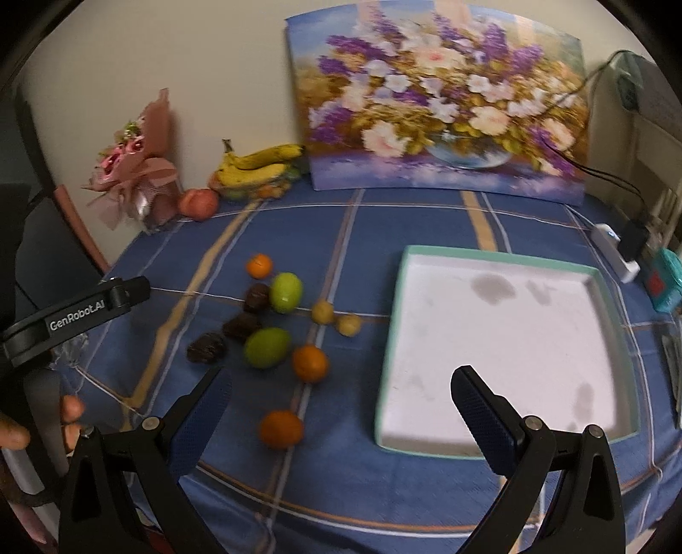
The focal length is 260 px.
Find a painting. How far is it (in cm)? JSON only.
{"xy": [413, 93], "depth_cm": 34.6}
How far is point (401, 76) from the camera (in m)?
0.330
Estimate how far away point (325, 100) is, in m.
0.387
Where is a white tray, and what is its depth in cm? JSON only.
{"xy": [536, 326], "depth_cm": 23.4}
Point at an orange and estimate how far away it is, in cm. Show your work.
Location: (309, 360)
Edge pixels: (304, 345), (316, 381)
Apparent size = √((316 - 304)² + (381 - 345)²) = 38 px
Real size ≈ 3.6 cm
Distance = focal length · real size / apparent size = 260 · 3.6 / 38 = 24.6 cm
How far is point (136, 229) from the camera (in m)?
0.587
